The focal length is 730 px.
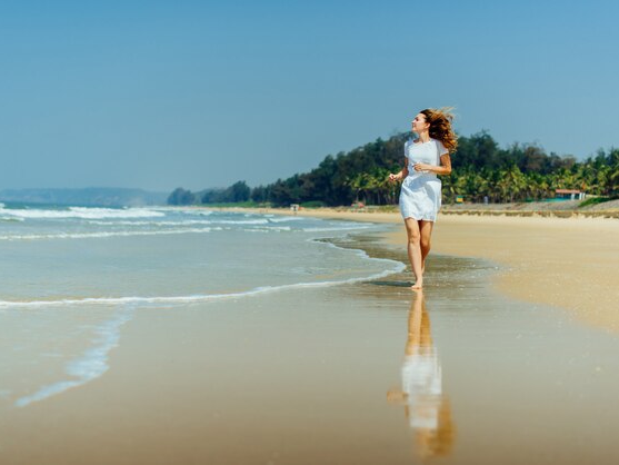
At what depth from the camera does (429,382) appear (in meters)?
3.91

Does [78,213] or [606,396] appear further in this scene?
[78,213]

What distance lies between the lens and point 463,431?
119 inches

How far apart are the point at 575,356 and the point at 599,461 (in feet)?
6.56

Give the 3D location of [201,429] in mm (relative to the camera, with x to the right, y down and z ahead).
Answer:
(-450, 823, 3038)

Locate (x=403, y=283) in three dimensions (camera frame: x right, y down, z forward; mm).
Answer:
(1194, 639, 9214)

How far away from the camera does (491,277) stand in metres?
9.93

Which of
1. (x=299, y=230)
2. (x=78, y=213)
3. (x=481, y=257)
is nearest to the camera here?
(x=481, y=257)

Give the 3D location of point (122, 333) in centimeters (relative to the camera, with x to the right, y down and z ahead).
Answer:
(-139, 75, 544)

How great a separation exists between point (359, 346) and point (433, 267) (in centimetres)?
695

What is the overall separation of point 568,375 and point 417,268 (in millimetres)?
4253

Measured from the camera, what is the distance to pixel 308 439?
2.91 metres

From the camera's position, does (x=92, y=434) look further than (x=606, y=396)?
No

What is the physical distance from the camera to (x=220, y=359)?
4491 millimetres

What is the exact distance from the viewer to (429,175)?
26.9ft

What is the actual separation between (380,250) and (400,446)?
13660 millimetres

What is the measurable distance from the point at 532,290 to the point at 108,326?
15.8 ft

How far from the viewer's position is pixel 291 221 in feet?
180

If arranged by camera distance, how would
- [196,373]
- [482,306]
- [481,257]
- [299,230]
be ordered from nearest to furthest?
1. [196,373]
2. [482,306]
3. [481,257]
4. [299,230]

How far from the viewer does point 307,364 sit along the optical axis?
4.36m

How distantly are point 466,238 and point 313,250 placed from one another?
7635mm

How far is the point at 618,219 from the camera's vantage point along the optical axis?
45.3 metres

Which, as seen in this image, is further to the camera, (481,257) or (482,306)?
(481,257)
